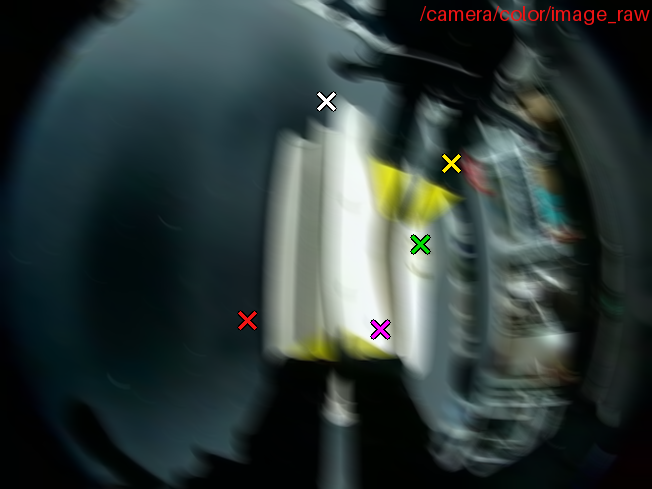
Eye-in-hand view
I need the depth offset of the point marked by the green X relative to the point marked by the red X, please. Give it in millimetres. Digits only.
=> 54
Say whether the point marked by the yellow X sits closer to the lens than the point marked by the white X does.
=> Yes.
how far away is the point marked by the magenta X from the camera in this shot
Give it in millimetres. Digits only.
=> 130
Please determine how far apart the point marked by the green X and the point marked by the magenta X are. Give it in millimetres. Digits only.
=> 84
